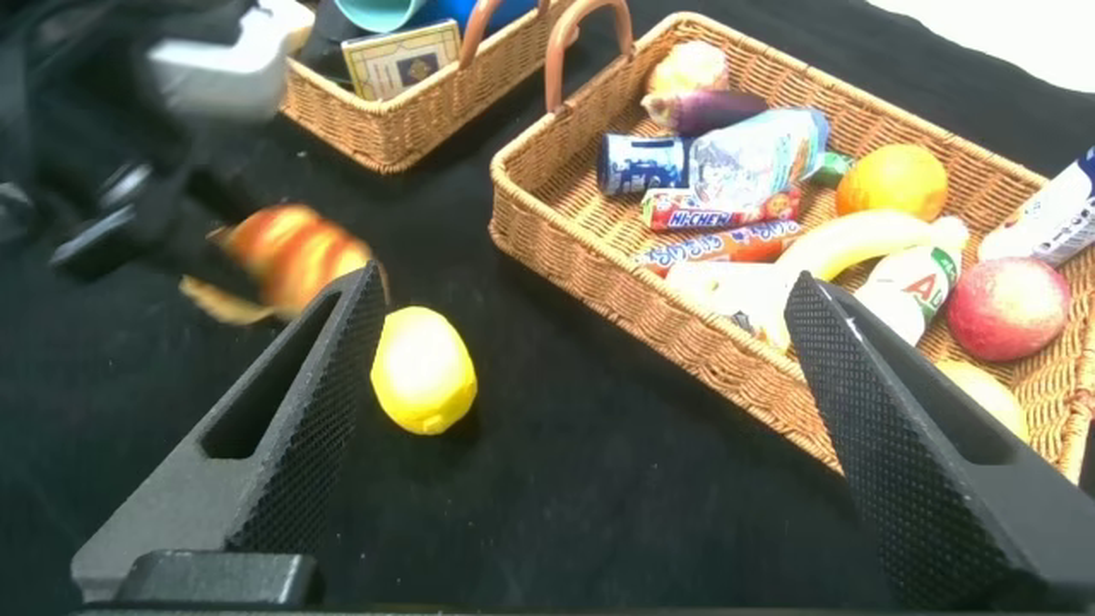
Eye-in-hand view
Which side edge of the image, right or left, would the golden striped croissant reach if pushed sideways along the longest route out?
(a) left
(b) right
(b) right
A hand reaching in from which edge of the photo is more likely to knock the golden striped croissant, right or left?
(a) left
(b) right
(a) left
